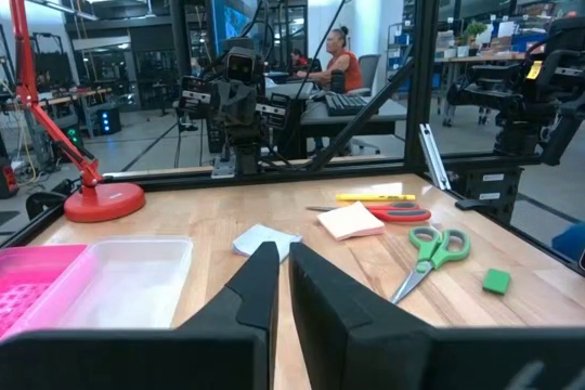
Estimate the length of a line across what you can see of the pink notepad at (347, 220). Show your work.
Real size ≈ 7.8 cm
Opposite edges: (323, 225), (374, 216)
Apparent size = √((374 − 323)² + (225 − 216)²) = 52 px
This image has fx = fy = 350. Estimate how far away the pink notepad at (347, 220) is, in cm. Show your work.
Depth = focal length × real size ÷ apparent size = 350 × 7.8 ÷ 52 = 52.5 cm
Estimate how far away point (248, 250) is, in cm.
47.8
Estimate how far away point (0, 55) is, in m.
4.365
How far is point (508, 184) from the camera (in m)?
0.762
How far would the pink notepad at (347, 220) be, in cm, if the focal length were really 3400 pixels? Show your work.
Depth = focal length × real size ÷ apparent size = 3400 × 7.8 ÷ 52 = 510.0 cm
